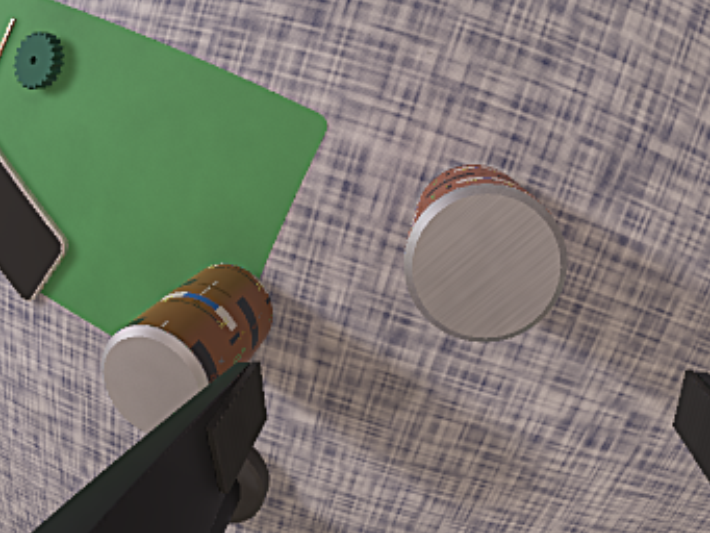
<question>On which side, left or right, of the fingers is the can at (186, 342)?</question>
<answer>Confirmed: left.</answer>
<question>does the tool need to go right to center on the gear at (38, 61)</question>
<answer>no</answer>
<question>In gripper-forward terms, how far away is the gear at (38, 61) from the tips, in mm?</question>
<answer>210 millimetres.</answer>
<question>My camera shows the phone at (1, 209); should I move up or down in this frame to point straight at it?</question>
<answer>The answer is up.</answer>
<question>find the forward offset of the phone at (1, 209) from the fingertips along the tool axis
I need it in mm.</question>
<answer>It's 214 millimetres.</answer>
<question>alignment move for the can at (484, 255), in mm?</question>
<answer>Move 10 millimetres to the right and 7 millimetres up.</answer>
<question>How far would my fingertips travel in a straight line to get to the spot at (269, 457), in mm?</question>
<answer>Around 323 millimetres, I'd say.</answer>
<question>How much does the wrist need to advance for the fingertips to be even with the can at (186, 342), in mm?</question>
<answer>Something like 108 millimetres.</answer>
